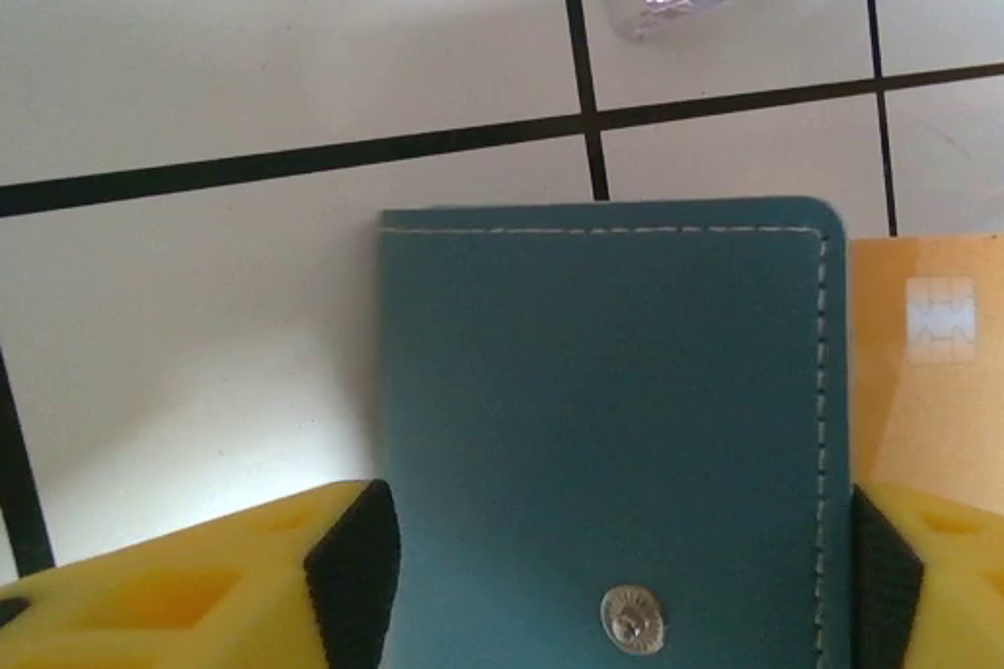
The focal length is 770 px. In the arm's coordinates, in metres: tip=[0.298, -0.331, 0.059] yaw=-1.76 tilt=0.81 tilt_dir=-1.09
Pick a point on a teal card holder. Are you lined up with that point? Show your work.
Teal card holder: pixel (609, 389)
Going straight down, the gripper lands at: (616, 517)
Error right in the image ≈ -0.001 m
Error up in the image ≈ 0.015 m
Image right, in the arm's axes = (cos(yaw), sin(yaw)) = (cos(-1.76), sin(-1.76)) = (-0.188, -0.982)
Image up, in the arm's axes = (-sin(yaw), cos(yaw)) = (0.982, -0.188)
Move = error right × image right + error up × image up = -0.001 × (-0.188, -0.982) + 0.015 × (0.982, -0.188) = (0.015, -0.002) m
New position = tip + move = (0.298, -0.331) + (0.015, -0.002) = (0.313, -0.333) m
Length of the move = √(0.015² + (-0.002)²) = 0.015 m
Lined up (within 0.02 m)? 0.015 < 0.02, so yes
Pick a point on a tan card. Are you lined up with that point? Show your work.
Tan card: pixel (999, 371)
Going straight down, the gripper lands at: (616, 517)
Error right in the image ≈ 0.037 m
Error up in the image ≈ 0.017 m
Image right, in the arm's axes = (cos(yaw), sin(yaw)) = (cos(-1.76), sin(-1.76)) = (-0.188, -0.982)
Image up, in the arm's axes = (-sin(yaw), cos(yaw)) = (0.982, -0.188)
Move = error right × image right + error up × image up = 0.037 × (-0.188, -0.982) + 0.017 × (0.982, -0.188) = (0.010, -0.040) m
New position = tip + move = (0.298, -0.331) + (0.010, -0.040) = (0.308, -0.371) m
Length of the move = √(0.010² + (-0.040)²) = 0.041 m
Lined up (within 0.02 m)? 0.041 ≥ 0.02, so no
